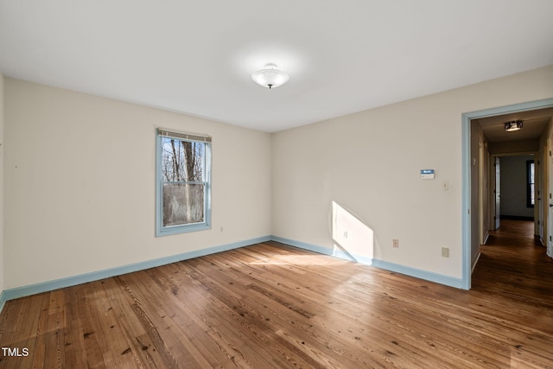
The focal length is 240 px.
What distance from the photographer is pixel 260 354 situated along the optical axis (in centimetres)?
182

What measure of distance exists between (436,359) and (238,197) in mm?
3861

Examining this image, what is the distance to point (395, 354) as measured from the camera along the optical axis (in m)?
1.81

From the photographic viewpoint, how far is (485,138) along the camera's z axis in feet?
17.8

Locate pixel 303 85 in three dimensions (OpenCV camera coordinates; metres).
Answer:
(0.33, -1.20, 2.91)

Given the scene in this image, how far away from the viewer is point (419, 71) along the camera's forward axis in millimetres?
2539

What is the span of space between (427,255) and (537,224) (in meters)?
4.72

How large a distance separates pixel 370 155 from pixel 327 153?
81 cm

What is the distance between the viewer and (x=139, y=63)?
94.3 inches

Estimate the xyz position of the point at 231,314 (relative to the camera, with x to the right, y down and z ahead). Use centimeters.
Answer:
(-45, 129, 239)

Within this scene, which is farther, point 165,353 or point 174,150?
point 174,150

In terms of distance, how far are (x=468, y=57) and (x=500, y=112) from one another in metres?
0.96

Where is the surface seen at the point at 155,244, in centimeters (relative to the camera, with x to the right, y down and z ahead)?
(-191, 94, 379)

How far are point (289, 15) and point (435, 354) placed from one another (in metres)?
2.73

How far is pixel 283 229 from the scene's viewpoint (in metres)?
5.27

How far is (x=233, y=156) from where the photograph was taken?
4836mm

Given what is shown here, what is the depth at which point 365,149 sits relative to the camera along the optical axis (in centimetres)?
387

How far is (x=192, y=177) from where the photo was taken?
4316 mm

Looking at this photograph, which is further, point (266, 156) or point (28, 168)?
point (266, 156)

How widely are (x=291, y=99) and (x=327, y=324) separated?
2.77m

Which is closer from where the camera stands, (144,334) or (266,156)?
(144,334)

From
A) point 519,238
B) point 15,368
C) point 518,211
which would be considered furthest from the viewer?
point 518,211

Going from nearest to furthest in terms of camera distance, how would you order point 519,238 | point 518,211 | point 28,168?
1. point 28,168
2. point 519,238
3. point 518,211
